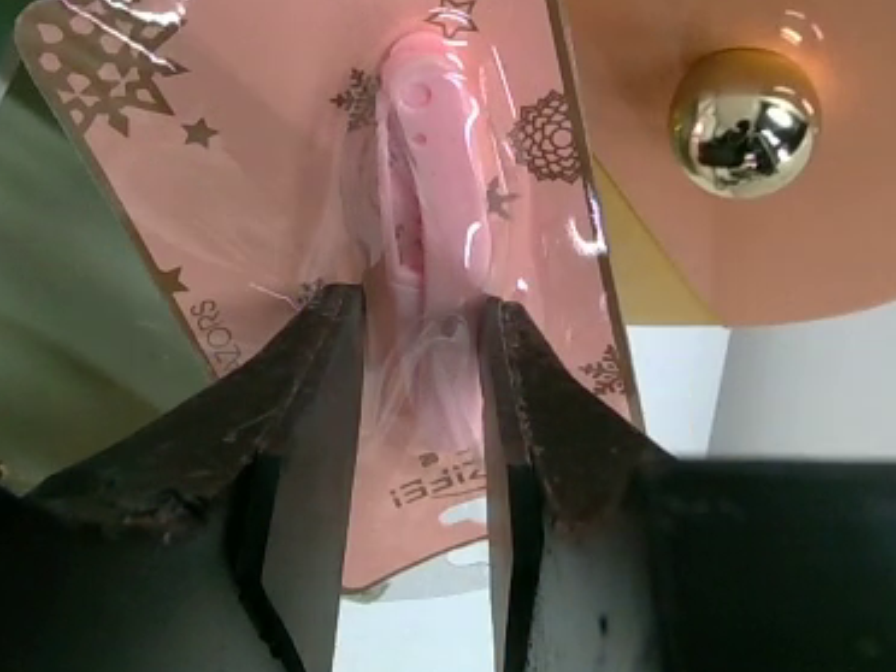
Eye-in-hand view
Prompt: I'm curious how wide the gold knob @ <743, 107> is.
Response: Approx. 2.1 cm.

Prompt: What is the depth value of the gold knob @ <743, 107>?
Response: Approx. 14.0 cm.

